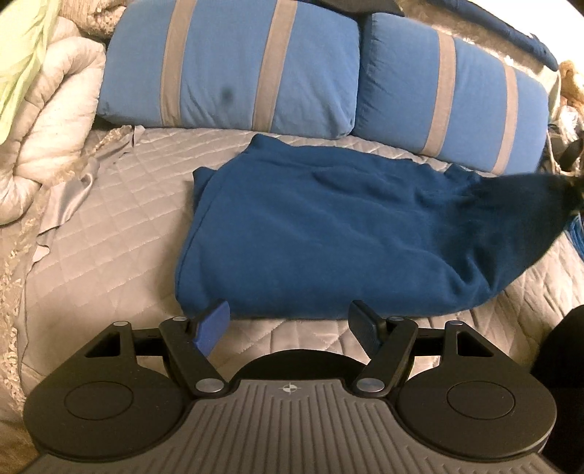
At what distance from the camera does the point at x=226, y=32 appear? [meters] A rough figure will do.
The camera is 0.38m from the point at x=226, y=32.
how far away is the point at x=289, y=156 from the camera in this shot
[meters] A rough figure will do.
Maybe 0.38m.
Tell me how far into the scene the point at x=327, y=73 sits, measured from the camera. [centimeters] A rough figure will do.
It's about 44cm away.
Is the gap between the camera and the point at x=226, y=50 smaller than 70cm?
yes
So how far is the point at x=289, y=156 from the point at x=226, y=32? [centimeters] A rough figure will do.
roughly 29cm
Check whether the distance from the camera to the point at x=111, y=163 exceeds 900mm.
no
